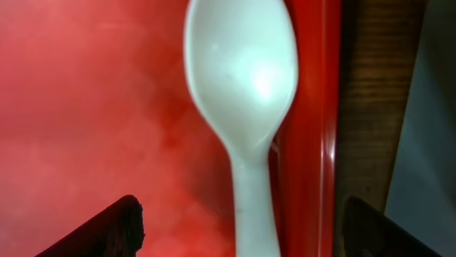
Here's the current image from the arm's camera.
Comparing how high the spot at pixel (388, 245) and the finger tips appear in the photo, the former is lower.
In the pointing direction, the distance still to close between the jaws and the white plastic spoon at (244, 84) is 1.6 centimetres.
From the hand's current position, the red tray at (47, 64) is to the left.
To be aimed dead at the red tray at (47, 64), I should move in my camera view up.
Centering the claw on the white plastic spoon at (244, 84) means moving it 0.1 centimetres right and 3.4 centimetres up.
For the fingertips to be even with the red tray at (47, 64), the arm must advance 2.3 centimetres.
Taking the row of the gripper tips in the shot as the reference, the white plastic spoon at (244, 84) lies above it.
